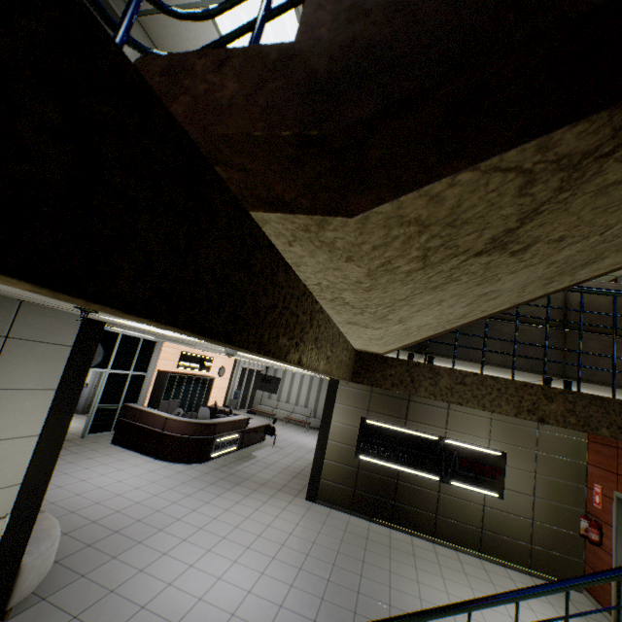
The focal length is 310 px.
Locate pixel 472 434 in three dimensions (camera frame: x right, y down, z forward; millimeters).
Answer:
(4051, 3102, 7785)

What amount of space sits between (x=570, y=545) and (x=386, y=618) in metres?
7.36

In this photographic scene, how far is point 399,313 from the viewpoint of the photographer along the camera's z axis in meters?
1.58

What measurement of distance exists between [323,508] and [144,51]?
30.4 feet

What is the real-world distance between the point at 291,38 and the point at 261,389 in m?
14.7

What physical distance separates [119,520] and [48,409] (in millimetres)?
3478

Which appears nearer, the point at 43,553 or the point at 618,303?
the point at 618,303

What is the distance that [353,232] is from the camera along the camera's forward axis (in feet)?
2.32

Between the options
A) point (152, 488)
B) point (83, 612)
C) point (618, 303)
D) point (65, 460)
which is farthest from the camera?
point (65, 460)

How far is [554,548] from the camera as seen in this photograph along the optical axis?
6871 millimetres

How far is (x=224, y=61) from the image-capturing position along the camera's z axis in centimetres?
52

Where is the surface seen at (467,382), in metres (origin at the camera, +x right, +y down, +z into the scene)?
(1.33, 0.61, 2.64)

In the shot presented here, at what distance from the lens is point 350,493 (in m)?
8.12

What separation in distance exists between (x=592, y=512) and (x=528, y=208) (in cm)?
919

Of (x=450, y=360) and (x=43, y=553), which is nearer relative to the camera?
(x=450, y=360)

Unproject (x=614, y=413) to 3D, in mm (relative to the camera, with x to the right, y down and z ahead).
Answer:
(2298, 776, 2354)

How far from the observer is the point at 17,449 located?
317cm

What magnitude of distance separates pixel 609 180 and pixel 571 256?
0.89 metres

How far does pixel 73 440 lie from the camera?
8898 millimetres

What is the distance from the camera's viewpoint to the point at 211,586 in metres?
4.46

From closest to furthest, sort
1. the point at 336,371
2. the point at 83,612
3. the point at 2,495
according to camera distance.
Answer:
1. the point at 336,371
2. the point at 2,495
3. the point at 83,612

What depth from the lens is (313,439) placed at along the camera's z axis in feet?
54.3

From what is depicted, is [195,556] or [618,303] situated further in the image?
[195,556]
